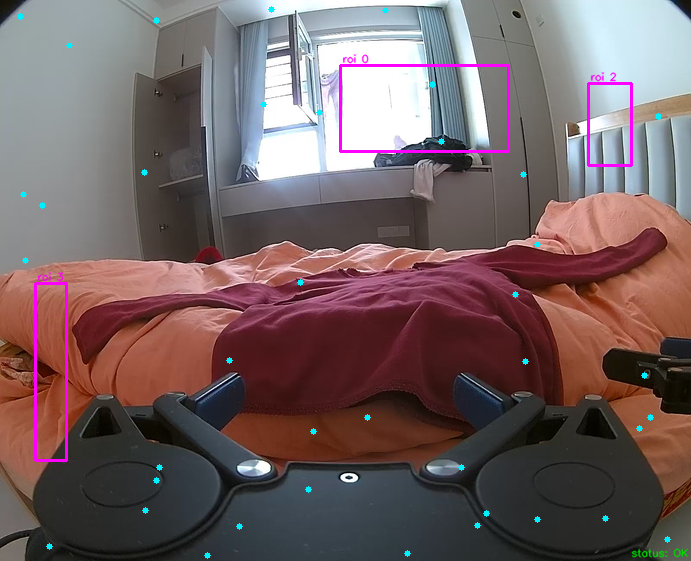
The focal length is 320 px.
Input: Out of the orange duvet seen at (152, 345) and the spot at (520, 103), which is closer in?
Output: The orange duvet seen at (152, 345)
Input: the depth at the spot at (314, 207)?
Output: Roughly 243 centimeters
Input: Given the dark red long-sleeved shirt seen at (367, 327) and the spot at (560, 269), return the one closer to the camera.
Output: The dark red long-sleeved shirt seen at (367, 327)
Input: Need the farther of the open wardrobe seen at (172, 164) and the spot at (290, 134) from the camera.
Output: The spot at (290, 134)
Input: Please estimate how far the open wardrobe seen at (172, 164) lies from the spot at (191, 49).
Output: Roughly 93 centimeters
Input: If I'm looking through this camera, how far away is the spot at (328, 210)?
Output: Roughly 244 centimeters
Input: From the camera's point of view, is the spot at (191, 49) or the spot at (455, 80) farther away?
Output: The spot at (455, 80)
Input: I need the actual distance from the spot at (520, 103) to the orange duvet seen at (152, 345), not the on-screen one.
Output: Roughly 240 centimeters
